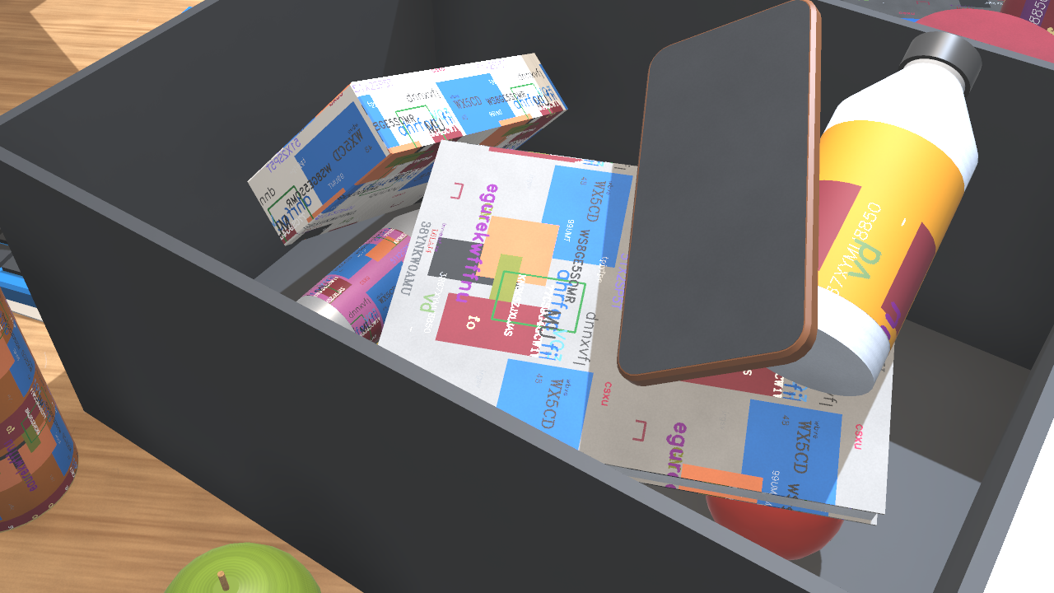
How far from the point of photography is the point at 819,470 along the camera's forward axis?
40.6cm

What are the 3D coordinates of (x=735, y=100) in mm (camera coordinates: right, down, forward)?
(83, -78, 424)

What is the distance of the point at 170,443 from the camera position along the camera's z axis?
1.632 feet

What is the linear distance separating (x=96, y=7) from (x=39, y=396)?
47.1 cm

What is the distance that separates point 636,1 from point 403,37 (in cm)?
15.2

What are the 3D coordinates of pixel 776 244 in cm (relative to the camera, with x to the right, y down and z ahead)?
(8.9, -1.9, 37.9)

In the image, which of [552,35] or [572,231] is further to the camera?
[552,35]

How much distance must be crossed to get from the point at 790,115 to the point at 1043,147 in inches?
6.19

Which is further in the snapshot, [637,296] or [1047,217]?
[1047,217]

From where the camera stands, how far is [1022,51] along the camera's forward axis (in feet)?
1.71

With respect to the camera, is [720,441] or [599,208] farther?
[599,208]

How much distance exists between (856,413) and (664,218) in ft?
0.35

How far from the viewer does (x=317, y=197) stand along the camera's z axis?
0.50 m

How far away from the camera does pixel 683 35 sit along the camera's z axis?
21.99 inches

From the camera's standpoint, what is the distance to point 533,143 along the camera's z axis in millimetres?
671

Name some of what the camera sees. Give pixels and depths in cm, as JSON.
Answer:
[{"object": "box", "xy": [398, 141], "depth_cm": 47.7}]

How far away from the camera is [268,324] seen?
36.7 cm

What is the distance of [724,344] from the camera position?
0.37 meters
